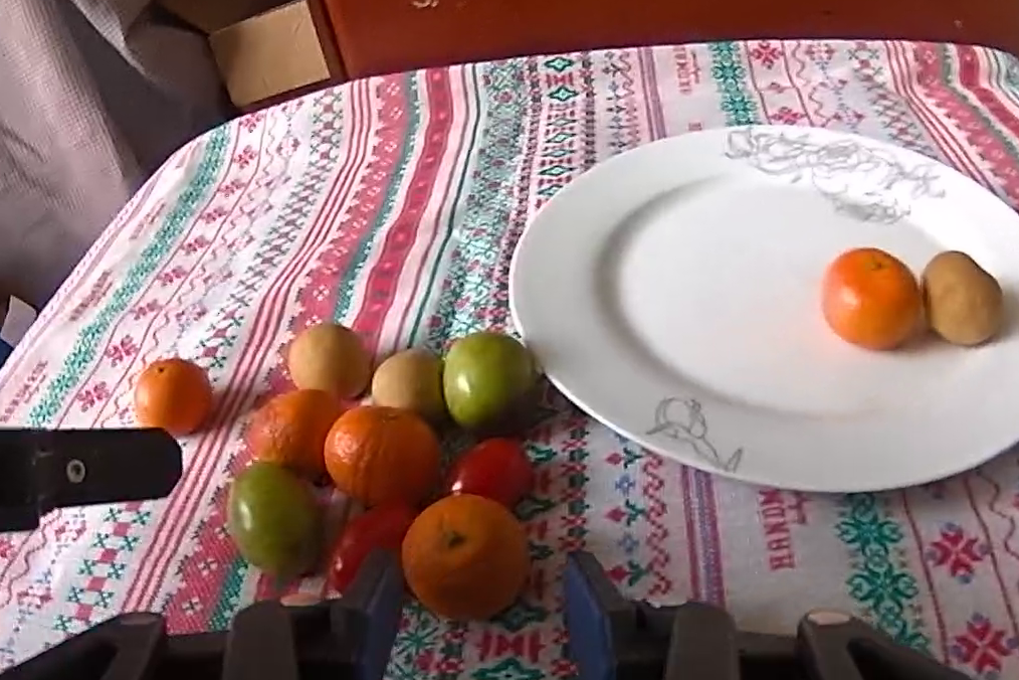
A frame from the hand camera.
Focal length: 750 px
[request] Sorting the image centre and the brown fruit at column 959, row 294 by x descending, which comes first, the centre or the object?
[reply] the object
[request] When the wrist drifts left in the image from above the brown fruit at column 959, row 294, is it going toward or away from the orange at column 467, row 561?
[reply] toward
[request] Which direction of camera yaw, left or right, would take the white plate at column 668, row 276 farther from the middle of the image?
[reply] left
